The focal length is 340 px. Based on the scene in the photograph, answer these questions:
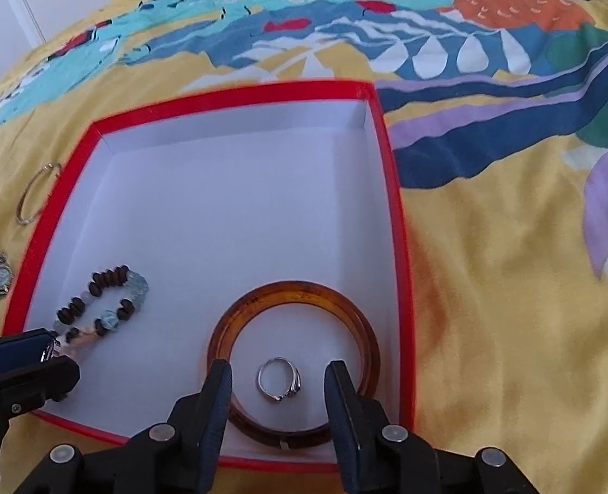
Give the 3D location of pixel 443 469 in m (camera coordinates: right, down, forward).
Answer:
(0.036, 0.054, 0.065)

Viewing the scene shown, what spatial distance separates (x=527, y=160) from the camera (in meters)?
0.19

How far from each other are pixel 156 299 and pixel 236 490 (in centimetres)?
10.6

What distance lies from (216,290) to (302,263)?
4.6cm

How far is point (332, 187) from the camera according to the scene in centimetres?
19.5

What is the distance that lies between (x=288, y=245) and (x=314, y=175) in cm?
5.1

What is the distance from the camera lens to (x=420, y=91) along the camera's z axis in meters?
0.24

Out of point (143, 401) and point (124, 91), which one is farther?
point (124, 91)

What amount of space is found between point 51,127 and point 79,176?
8.08 inches

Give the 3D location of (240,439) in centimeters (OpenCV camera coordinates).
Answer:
(-2.6, 8.2, 12.5)

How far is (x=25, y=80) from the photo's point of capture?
49.4cm

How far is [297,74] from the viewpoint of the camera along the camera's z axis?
0.870 ft

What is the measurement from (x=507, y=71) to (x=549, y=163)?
138 millimetres

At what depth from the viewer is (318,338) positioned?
149 mm

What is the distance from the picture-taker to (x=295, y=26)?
35.4 cm

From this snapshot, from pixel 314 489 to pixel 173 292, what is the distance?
121 mm

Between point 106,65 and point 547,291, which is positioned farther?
point 106,65

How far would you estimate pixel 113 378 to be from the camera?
143 mm

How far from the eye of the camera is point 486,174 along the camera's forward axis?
18.9cm

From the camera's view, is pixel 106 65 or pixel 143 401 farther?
pixel 106 65

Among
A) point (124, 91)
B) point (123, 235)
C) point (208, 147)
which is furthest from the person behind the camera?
point (124, 91)

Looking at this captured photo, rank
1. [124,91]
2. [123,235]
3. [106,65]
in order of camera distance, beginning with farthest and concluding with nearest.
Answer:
1. [106,65]
2. [124,91]
3. [123,235]

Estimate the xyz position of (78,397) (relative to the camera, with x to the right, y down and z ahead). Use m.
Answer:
(-0.121, 0.078, 0.137)
